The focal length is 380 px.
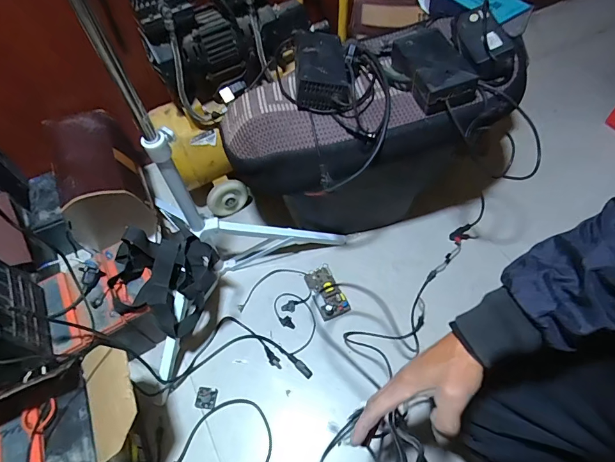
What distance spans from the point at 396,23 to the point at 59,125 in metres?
0.909

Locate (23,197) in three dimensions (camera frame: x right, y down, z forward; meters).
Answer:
(-0.712, -0.084, 0.952)

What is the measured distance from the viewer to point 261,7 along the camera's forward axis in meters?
0.771

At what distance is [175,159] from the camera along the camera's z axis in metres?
0.885

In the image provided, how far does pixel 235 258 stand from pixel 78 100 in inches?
20.89

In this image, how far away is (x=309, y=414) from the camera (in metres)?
0.770

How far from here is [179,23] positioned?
27.88 inches

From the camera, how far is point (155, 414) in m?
0.770

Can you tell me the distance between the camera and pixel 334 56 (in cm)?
71.5

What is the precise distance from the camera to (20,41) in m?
0.802

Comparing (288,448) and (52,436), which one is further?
(288,448)

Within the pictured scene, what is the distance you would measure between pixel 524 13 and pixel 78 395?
3.909 feet

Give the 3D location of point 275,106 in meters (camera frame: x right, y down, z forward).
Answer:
(-0.060, -0.234, 0.715)

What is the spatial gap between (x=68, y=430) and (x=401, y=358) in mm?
626

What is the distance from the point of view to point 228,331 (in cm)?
86.8

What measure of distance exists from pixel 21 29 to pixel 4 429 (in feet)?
2.515

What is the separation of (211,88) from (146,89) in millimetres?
211

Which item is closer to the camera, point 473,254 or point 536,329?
point 536,329

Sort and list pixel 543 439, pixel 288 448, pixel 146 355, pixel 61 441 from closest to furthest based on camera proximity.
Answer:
pixel 543 439
pixel 61 441
pixel 288 448
pixel 146 355

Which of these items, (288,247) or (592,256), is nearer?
(592,256)

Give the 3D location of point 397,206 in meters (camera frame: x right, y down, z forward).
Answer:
(0.231, -0.063, 0.968)

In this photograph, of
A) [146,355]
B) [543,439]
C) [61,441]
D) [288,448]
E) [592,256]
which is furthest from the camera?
[146,355]

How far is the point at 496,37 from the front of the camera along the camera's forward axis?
0.670m
